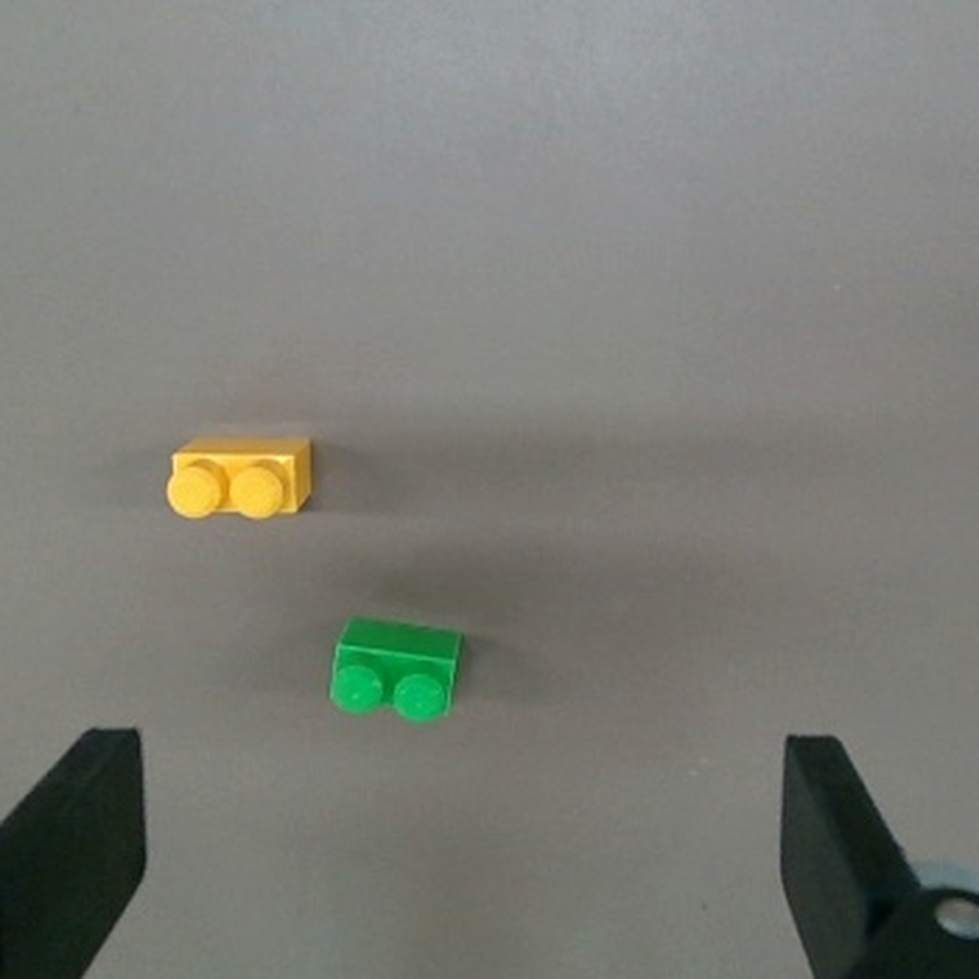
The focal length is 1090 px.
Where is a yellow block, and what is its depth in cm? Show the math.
Pixel: (258, 476)
Opposite edges: (169, 479), (309, 479)
Span in pixels = 309 - 169 = 140 px
Actual span ≈ 6.8 cm
Depth = focal length × actual span / span in pixels = 1090 × 6.8 / 140 = 52.9 cm
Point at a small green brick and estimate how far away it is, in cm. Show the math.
Pixel: (390, 664)
Opposite edges: (334, 661), (455, 680)
Span in pixels = √((455 - 334)² + (680 - 661)²) = 122 px
Actual span ≈ 6.4 cm
Depth = focal length × actual span / span in pixels = 1090 × 6.4 / 122 = 57.2 cm
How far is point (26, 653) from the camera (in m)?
0.600
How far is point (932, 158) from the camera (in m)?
0.561
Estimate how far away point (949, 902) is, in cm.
10.8
